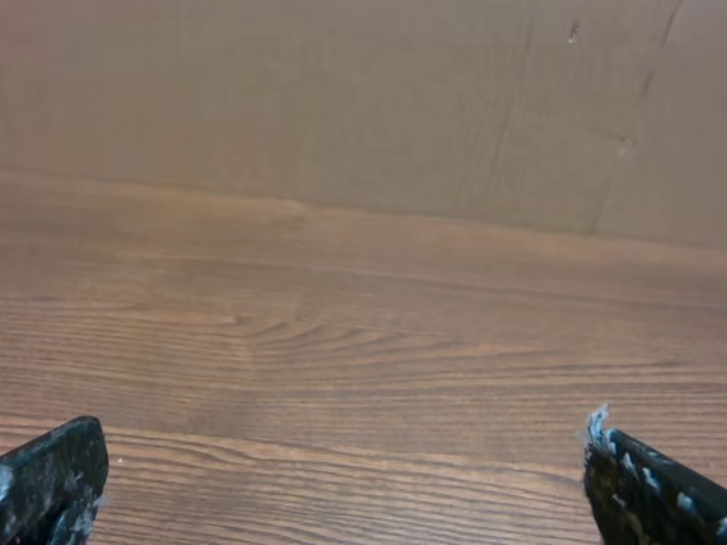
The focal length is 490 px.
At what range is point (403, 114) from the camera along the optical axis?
569 millimetres

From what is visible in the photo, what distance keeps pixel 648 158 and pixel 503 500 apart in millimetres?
484

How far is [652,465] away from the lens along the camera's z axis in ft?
0.26

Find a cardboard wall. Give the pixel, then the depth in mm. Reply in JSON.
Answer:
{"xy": [321, 106], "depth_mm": 566}

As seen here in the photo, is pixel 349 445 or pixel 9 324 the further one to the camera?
pixel 9 324

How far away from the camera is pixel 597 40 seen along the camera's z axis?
0.53 m

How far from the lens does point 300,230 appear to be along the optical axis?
1.798 ft

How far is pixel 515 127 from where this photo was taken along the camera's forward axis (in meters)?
0.57

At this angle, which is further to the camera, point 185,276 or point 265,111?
point 265,111

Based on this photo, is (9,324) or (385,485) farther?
(9,324)

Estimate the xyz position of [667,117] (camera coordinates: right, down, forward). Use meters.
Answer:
(0.348, -0.178, 0.567)

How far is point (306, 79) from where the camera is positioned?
0.55m

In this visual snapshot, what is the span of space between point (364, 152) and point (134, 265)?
290 millimetres

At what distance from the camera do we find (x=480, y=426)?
0.33 meters

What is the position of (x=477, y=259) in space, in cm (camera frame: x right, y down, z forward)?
(12.3, -1.4, 53.4)

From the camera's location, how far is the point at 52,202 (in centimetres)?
53.9

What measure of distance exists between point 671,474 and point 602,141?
587mm

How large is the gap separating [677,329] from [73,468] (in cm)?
50.8
